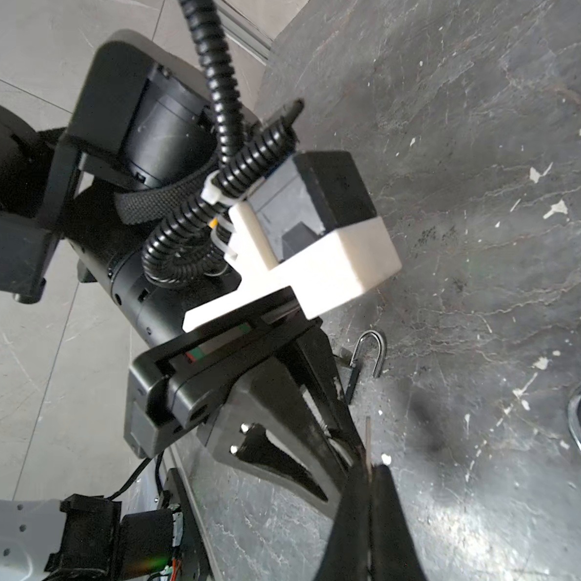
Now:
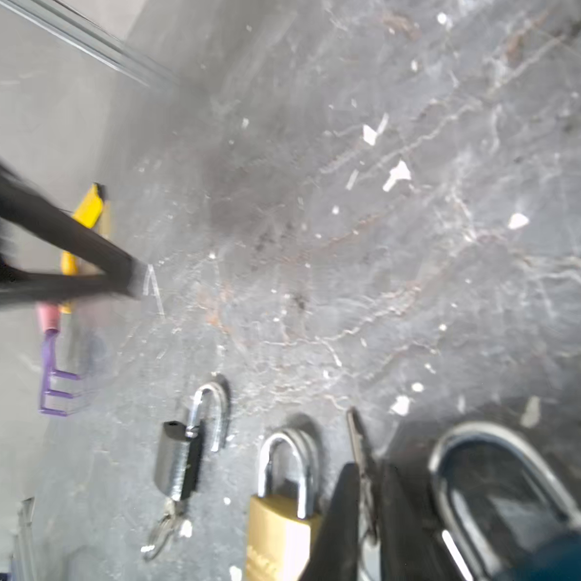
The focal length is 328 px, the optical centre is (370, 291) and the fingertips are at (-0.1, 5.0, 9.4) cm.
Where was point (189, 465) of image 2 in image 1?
[349, 385]
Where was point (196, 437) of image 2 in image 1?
[355, 367]
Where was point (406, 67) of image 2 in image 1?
[573, 131]
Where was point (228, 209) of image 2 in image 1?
[391, 207]
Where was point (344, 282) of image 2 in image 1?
[501, 277]
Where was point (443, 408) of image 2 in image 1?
[576, 367]
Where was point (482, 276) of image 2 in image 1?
out of view
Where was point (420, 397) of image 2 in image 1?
[557, 359]
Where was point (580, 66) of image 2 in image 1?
out of view
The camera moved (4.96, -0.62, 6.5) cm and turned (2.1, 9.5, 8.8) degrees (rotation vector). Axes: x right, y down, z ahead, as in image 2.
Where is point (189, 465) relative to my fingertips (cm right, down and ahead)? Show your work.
Same point in image 1: (349, 385)
Lens distortion: small
Without the rotation = (349, 385) rotated by (-2.1, -9.5, -8.8) degrees = (309, 407)
Parallax in x = 309 − 189 = 120 px
Pixels from centre = 309 − 370 = -61 px
Depth = (focal length × move right − pixels from centre × move ahead) ÷ parallax = (328 × 4.96 − (-61) × 6.5) ÷ 120 = (1626.88 − (-396.5)) ÷ 120 = 2023.38 ÷ 120 = 16.9 cm
Right of the camera ≈ -9.3 cm
Down from the camera ≈ 8.4 cm
From the fingertips = (right, down, depth) − fingertips = (-9.3, 8.4, 16.9) − (-0.1, 5.0, 9.4) = (-9.2, 3.4, 7.5) cm
Would closing now pinch that exact spot? no
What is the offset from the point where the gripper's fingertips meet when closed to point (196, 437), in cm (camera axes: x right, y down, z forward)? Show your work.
Same point in image 1: (355, 367)
Lens distortion: small
Without the rotation = (355, 367) rotated by (-2.1, -9.5, -8.8) degrees = (313, 387)
Parallax in x = 313 − 196 = 117 px
Pixels from centre = 313 − 370 = -57 px
Depth = (focal length × move right − pixels from centre × move ahead) ÷ parallax = (328 × 4.96 − (-57) × 6.5) ÷ 117 = (1626.88 − (-370.5)) ÷ 117 = 1997.38 ÷ 117 = 17.1 cm
Right of the camera ≈ -9.0 cm
Down from the camera ≈ 7.1 cm
From the fingertips = (right, down, depth) − fingertips = (-9.0, 7.1, 17.1) − (-0.1, 5.0, 9.4) = (-8.9, 2.1, 7.7) cm
Would closing now pinch that exact spot? no
